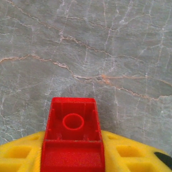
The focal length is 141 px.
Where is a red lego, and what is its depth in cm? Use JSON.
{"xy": [72, 125], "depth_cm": 9.5}
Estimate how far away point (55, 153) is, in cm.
7.3
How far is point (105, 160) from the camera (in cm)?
7.1
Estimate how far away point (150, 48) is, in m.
0.121
